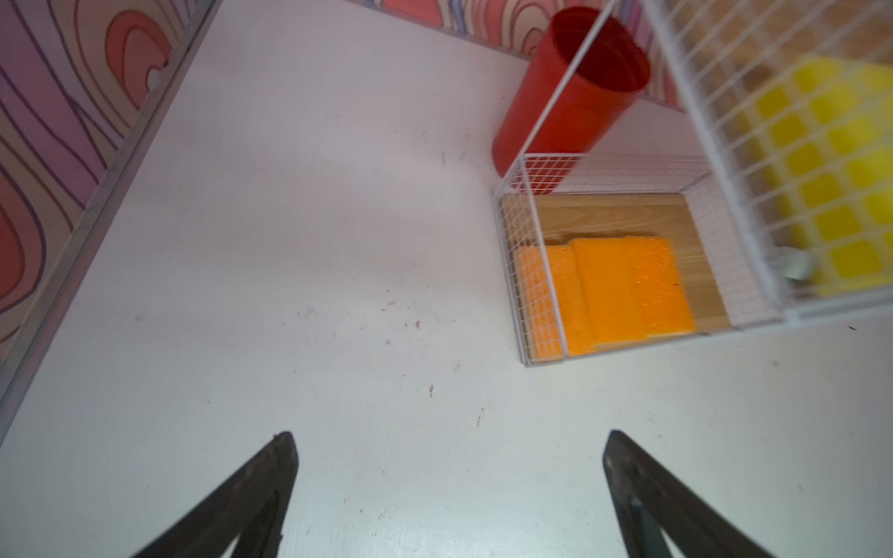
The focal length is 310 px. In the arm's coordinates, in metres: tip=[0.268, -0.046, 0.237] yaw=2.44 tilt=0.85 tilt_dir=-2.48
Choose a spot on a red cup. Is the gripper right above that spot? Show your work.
Red cup: at (612, 76)
Where the gripper would land: (392, 417)
Offset right in the picture ≈ 0.192 m
Offset up in the picture ≈ 0.297 m
Picture right, in the arm's axes = (cos(yaw), sin(yaw)) = (cos(2.44), sin(2.44)) = (-0.764, 0.645)
Picture up, in the arm's axes = (-sin(yaw), cos(yaw)) = (-0.645, -0.764)
Move = offset right × picture right + offset up × picture up = 0.192 × (-0.764, 0.645) + 0.297 × (-0.645, -0.764) = (-0.338, -0.103) m
Goal = tip + move = (0.268, -0.046) + (-0.338, -0.103) = (-0.070, -0.149) m
Distance to move = √((-0.338)² + (-0.103)²) = 0.353 m
Lined up (within 0.02 m)? 0.353 ≥ 0.02, so no
